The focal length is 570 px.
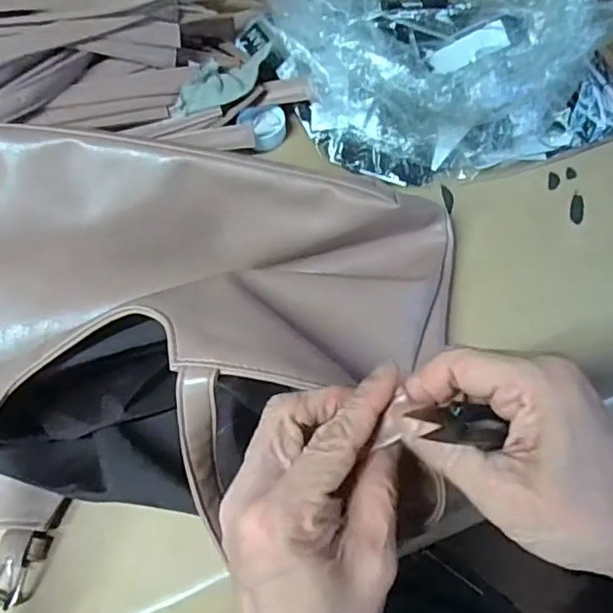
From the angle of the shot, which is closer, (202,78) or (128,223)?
(128,223)

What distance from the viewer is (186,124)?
1.492 ft

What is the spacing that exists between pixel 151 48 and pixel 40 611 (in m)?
0.41

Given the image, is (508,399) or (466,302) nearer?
(508,399)

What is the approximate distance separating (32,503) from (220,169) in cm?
24.2

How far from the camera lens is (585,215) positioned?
1.432ft

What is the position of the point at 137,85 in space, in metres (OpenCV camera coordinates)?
(-0.150, -0.196, 0.497)

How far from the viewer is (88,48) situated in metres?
0.43

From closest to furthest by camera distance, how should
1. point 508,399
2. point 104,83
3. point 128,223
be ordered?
point 508,399 < point 128,223 < point 104,83

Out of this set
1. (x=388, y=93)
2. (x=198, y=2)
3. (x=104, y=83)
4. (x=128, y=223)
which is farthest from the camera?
(x=198, y=2)

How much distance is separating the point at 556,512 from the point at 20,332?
14.02 inches

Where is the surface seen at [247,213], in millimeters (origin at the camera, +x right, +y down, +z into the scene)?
(-41, -64, 387)

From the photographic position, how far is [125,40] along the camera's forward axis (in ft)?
1.46

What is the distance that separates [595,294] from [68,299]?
15.21 inches

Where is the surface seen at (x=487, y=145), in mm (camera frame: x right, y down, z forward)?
(141, -126, 436)

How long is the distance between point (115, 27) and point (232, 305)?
273mm

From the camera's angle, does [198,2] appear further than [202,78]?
Yes

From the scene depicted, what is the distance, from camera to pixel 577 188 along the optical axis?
0.45 metres

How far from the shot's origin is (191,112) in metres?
0.46

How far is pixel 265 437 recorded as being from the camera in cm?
25.3

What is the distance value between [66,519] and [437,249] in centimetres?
30.6

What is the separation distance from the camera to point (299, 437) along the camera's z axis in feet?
0.84

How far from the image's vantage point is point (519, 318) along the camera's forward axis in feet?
1.36
